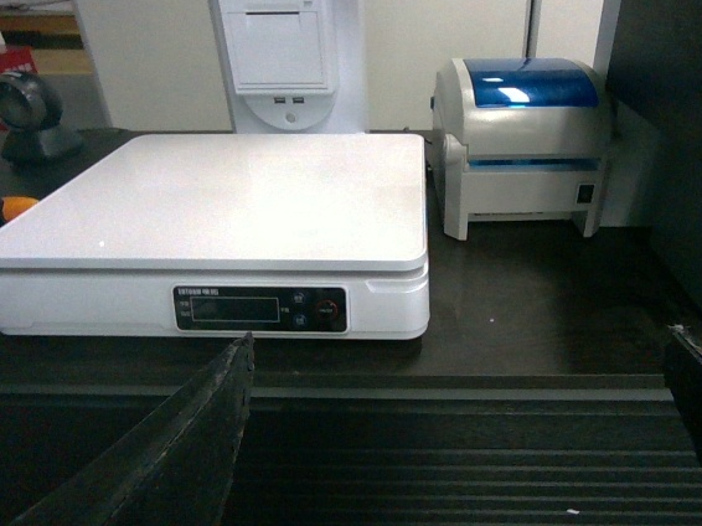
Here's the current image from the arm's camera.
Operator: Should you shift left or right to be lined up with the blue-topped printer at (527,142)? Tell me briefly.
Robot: The blue-topped printer at (527,142)? right.
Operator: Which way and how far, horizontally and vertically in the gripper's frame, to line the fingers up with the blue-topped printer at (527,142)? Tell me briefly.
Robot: Move the gripper 4 inches right and 4 inches down.
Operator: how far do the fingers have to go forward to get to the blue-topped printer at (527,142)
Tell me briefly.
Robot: About 16 inches.
